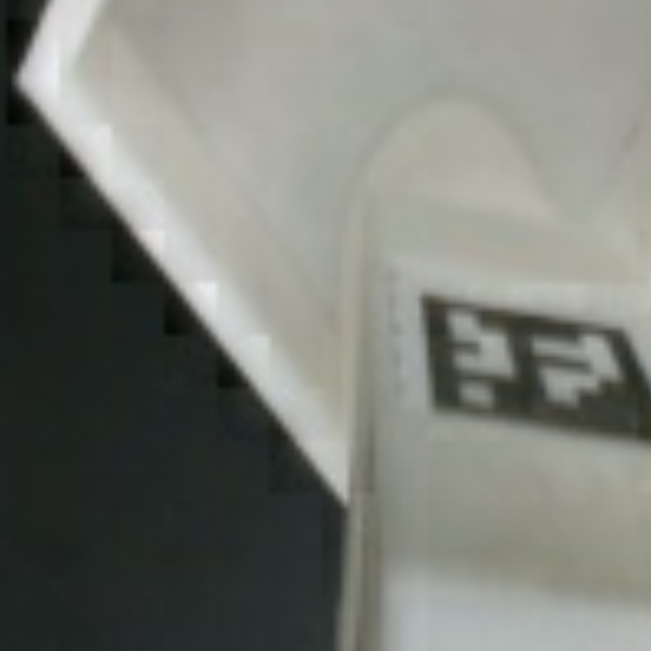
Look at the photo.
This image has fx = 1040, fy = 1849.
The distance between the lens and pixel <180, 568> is 16.6 cm.
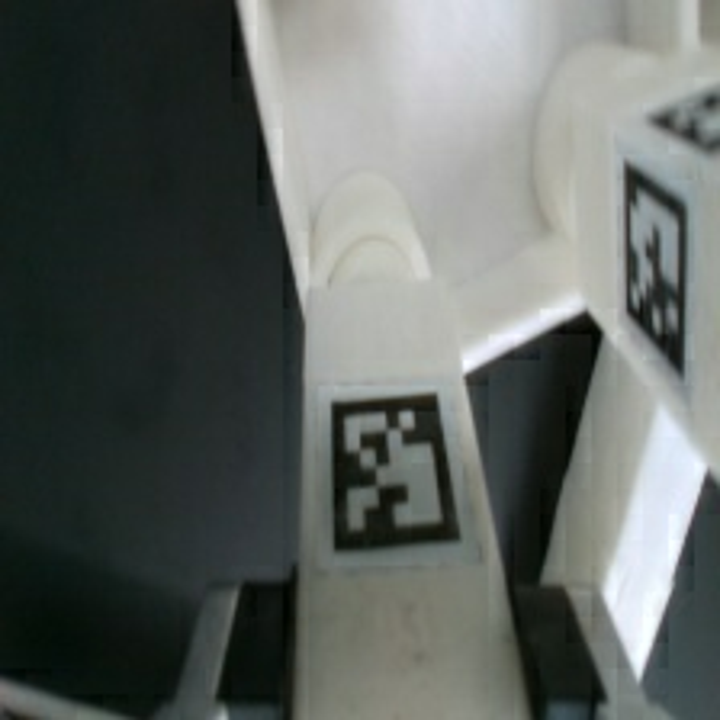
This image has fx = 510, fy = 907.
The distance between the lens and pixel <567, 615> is 7.2 cm.
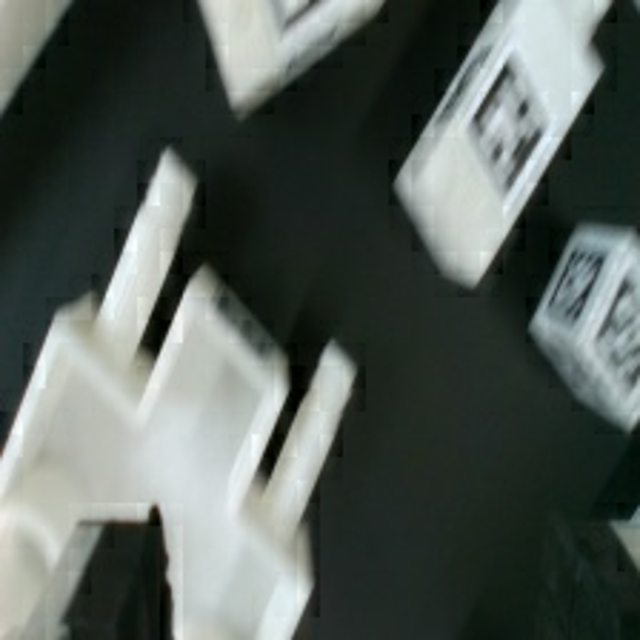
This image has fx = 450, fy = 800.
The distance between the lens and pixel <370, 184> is 18.4 cm.
